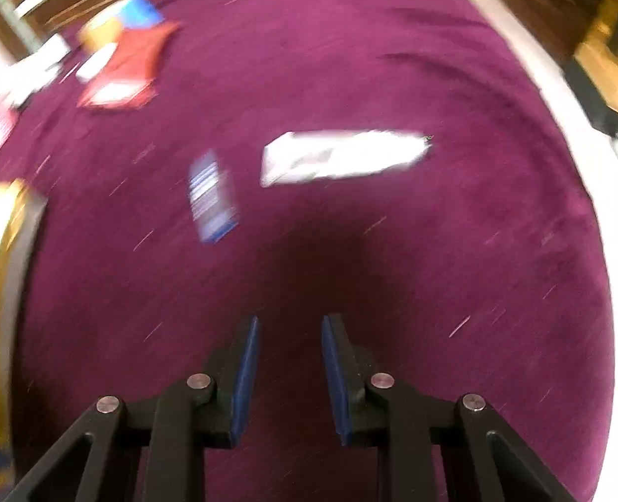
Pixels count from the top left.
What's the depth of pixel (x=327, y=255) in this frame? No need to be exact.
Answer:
About 19 cm.
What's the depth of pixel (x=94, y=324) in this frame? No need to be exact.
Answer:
About 18 cm.
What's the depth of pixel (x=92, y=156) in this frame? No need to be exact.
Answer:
About 23 cm.
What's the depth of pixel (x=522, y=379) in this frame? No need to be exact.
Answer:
About 15 cm.
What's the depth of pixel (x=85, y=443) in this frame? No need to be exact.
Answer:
About 5 cm.
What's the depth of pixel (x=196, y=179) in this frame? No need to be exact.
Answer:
About 22 cm.
